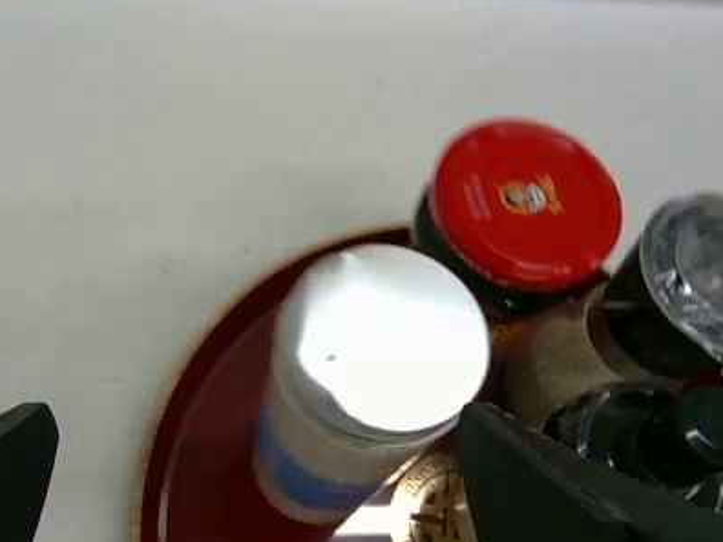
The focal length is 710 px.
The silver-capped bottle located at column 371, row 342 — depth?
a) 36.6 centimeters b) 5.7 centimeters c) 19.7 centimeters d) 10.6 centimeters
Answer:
c) 19.7 centimeters
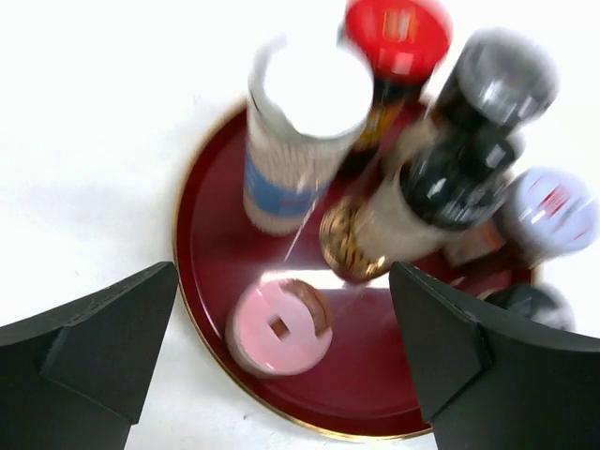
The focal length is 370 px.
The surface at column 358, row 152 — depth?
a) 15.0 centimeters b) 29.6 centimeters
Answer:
b) 29.6 centimeters
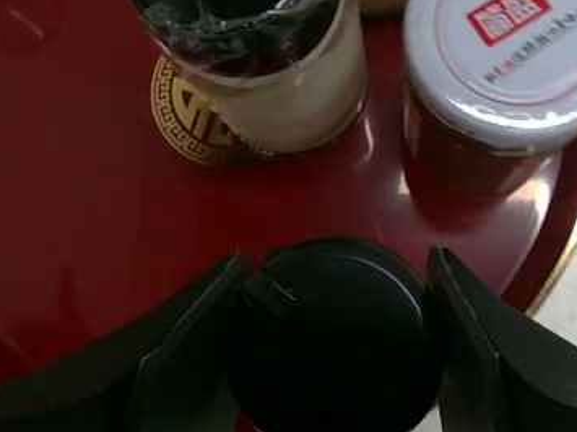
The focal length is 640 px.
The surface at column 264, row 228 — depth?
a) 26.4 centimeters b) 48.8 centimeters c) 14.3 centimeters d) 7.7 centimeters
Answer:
a) 26.4 centimeters
